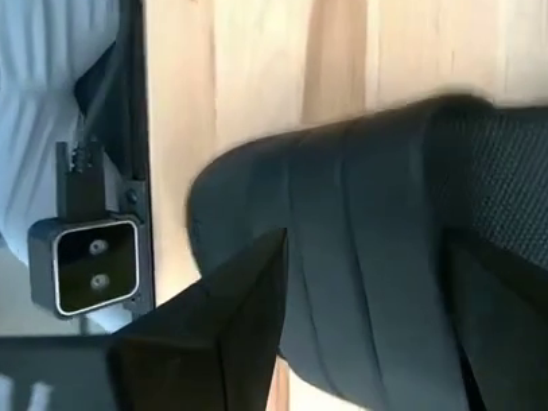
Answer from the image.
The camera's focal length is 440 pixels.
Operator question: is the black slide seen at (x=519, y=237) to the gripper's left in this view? no
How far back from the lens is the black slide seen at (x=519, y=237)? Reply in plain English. 4.2 inches.
